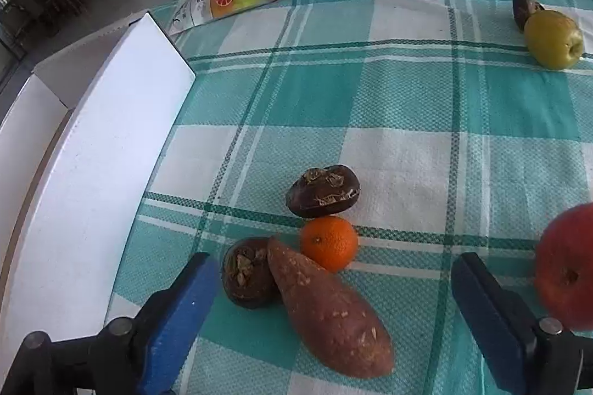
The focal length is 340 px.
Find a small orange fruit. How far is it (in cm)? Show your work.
Position in the image: (329, 242)
Edges: (305, 224), (353, 256)
Size in pixels = √((353 − 305)² + (256 − 224)²) = 58 px
Real size ≈ 3.3 cm
Depth = focal length × real size ÷ size in pixels = 340 × 3.3 ÷ 58 = 19.3 cm
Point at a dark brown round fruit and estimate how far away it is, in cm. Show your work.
Position in the image: (323, 192)
Edges: (285, 197), (359, 185)
Size in pixels = √((359 − 285)² + (197 − 185)²) = 75 px
Real size ≈ 4.6 cm
Depth = focal length × real size ÷ size in pixels = 340 × 4.6 ÷ 75 = 20.9 cm
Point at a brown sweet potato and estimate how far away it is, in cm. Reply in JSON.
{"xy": [333, 319], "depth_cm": 15.2}
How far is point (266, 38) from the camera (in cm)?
34.4
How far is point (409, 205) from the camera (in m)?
0.21
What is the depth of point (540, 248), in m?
0.15
